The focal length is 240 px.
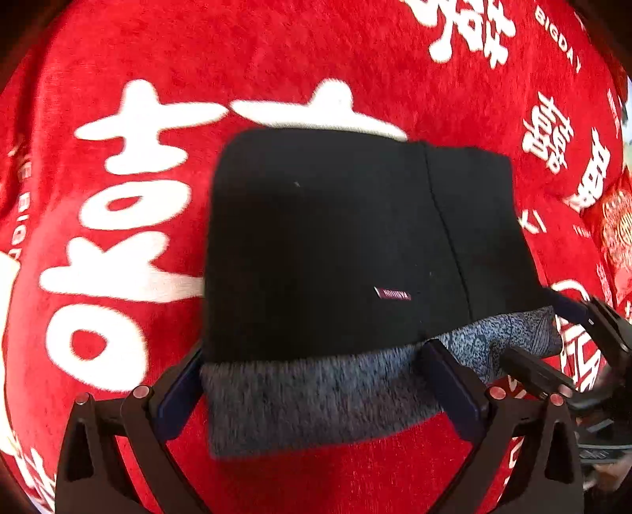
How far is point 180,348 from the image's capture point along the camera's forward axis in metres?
0.127

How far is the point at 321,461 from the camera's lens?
0.344 feet

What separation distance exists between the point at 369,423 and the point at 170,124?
0.279 m

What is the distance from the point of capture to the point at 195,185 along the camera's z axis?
0.193m

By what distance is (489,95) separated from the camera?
0.192 m

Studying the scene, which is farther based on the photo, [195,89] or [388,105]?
[388,105]

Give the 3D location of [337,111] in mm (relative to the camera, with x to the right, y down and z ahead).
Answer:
(19, -157, 205)

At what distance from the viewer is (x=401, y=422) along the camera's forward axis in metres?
0.096

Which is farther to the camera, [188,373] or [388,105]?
[388,105]

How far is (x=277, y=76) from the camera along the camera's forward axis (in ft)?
0.546

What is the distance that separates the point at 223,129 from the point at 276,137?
8.2 cm

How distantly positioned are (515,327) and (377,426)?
102 mm

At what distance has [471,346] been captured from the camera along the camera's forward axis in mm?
108

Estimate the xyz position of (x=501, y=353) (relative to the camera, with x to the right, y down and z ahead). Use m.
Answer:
(0.107, 0.049, 0.106)

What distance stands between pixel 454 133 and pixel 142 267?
0.355 metres

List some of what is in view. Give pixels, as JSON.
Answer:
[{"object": "red cloth", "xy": [277, 59]}]

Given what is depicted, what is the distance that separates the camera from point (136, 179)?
0.187m
